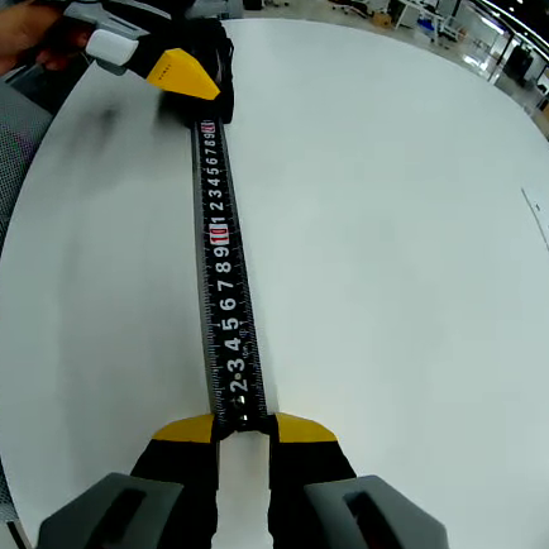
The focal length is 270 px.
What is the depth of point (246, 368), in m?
0.112
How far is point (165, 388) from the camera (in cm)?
12.9
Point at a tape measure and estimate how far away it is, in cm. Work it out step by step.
Location: (230, 333)
Endpoints: (202, 280), (246, 274)
Size in pixels = √((246 - 202)² + (280 - 274)²) = 44 px
True size ≈ 2.1 cm
Distance from the camera = focal length × true size / size in pixels = 270 × 2.1 / 44 = 12.9 cm
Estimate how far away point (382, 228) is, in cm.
15.3
